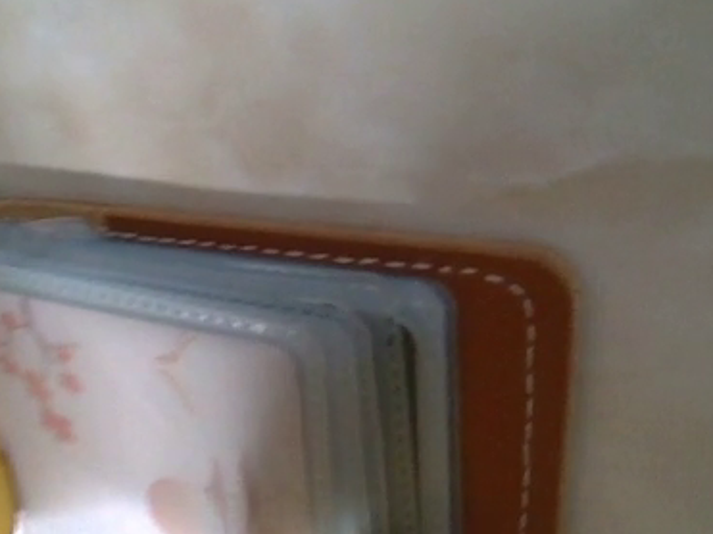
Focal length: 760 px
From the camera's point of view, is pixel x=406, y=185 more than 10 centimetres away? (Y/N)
N.
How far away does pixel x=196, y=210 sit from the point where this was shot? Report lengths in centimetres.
9.2
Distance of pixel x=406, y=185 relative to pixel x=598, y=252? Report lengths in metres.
0.020
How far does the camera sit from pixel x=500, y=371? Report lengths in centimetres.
7.7
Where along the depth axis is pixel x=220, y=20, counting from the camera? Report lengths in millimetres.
80
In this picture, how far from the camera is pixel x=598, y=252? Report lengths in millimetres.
74
